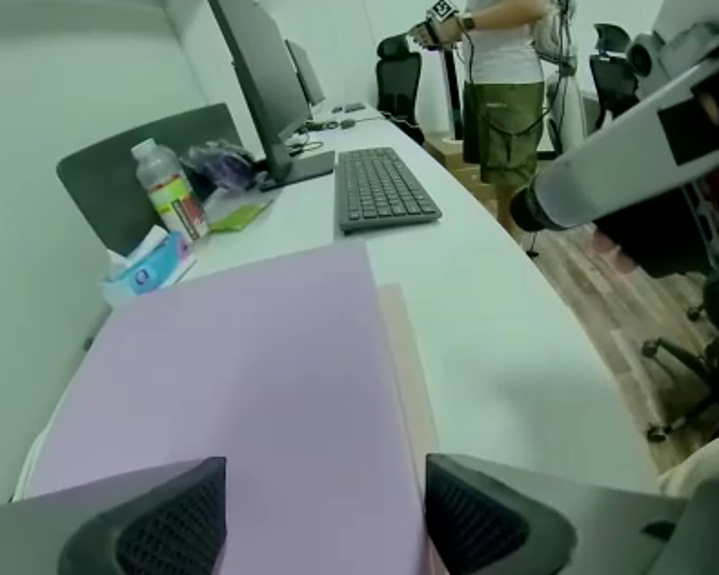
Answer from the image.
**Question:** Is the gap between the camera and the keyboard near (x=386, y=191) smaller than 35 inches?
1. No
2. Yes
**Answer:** 2

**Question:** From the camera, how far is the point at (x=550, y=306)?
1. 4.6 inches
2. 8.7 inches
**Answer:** 2

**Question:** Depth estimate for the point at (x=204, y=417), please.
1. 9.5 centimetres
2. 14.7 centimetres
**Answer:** 1

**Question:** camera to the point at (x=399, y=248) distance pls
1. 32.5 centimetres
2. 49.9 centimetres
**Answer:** 1

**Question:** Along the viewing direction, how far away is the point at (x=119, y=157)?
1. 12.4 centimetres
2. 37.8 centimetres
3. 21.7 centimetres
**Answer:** 2

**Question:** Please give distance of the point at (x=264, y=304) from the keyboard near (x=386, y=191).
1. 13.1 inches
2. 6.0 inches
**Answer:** 1

